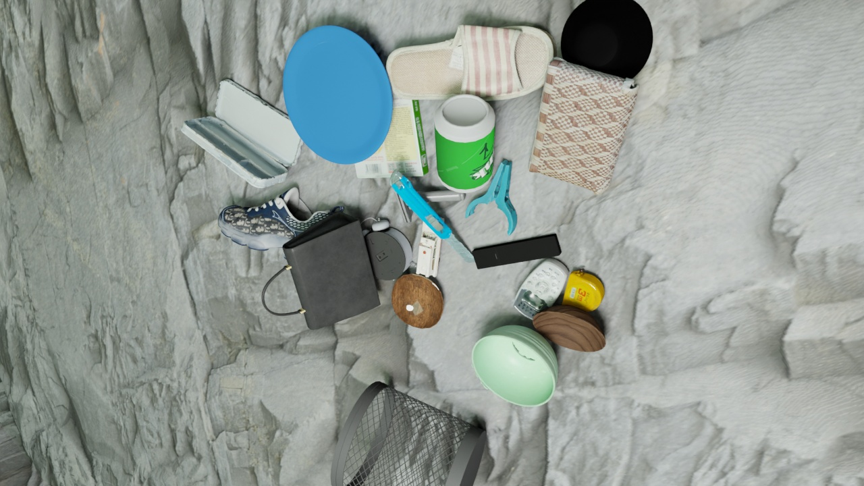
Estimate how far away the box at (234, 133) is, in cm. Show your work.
Edges: (196, 118), (281, 182)
True size parallel to the image plane ≈ 19.6 cm
Size in pixels = sqrt((281 - 196)^2 + (182 - 118)^2) = 106 px
Focal length ≈ 620 px
Distance from the camera = focal length * true size / size in pixels = 620 * 19.6 / 106 = 114.6 cm
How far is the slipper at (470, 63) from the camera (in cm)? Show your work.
Edges: (386, 60), (549, 63)
True size parallel to the image plane ≈ 24.1 cm
Size in pixels = sqrt((549 - 386)^2 + (63 - 60)^2) = 163 px
Distance from the camera = focal length * true size / size in pixels = 620 * 24.1 / 163 = 91.7 cm
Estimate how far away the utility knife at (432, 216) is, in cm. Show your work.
Edges: (392, 172), (470, 262)
True size parallel to the image plane ≈ 19.7 cm
Size in pixels = sqrt((470 - 392)^2 + (262 - 172)^2) = 119 px
Distance from the camera = focal length * true size / size in pixels = 620 * 19.7 / 119 = 102.6 cm
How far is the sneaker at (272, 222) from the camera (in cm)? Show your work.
Edges: (230, 239), (343, 206)
True size parallel to the image plane ≈ 22.6 cm
Size in pixels = sqrt((343 - 230)^2 + (239 - 206)^2) = 118 px
Distance from the camera = focal length * true size / size in pixels = 620 * 22.6 / 118 = 118.7 cm
